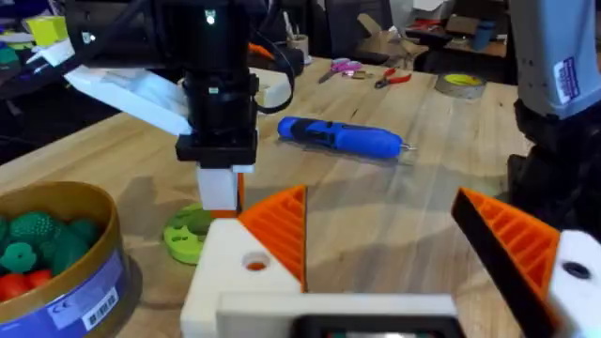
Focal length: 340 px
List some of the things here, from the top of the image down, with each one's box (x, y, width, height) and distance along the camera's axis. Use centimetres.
- yellow box: [26, 16, 42, 31], 129.9 cm
- blue cup: [471, 20, 25, 31], 283.9 cm
- red pliers: [375, 68, 36, 21], 86.6 cm
- tape roll: [435, 73, 51, 26], 77.2 cm
- blue electric screwdriver: [278, 116, 136, 43], 52.6 cm
- round brown container: [0, 182, 131, 155], 32.4 cm
- green plastic disc: [163, 203, 51, 62], 37.3 cm
- green plastic toy: [9, 211, 55, 36], 29.3 cm
- green plastic toy: [69, 219, 31, 28], 29.5 cm
- green plastic toy: [51, 227, 38, 49], 28.0 cm
- green plastic toy: [0, 242, 38, 31], 27.4 cm

